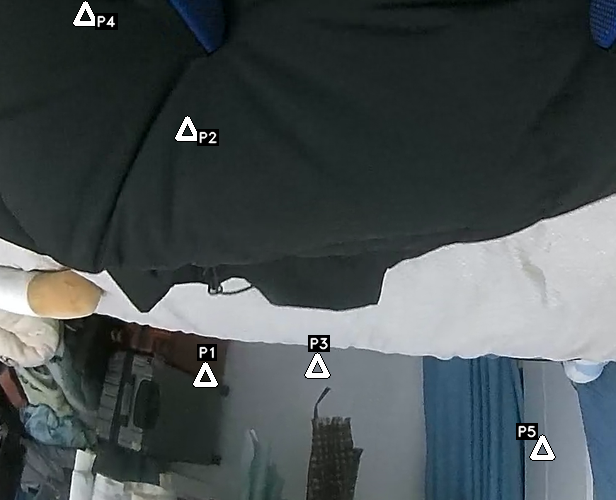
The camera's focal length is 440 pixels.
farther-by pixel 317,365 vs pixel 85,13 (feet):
6.6
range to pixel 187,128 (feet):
0.4
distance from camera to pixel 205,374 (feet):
6.6
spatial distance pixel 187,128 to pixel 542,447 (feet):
5.3
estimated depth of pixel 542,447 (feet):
4.2
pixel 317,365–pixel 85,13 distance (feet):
7.0
